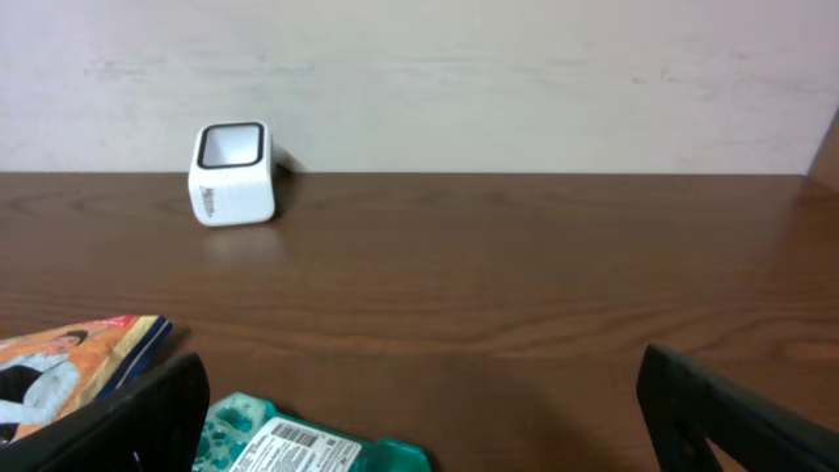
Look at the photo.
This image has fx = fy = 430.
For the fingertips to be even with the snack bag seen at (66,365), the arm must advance 11.7 centimetres.
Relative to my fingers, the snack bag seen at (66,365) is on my left.
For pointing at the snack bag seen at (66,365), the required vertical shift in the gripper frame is down.
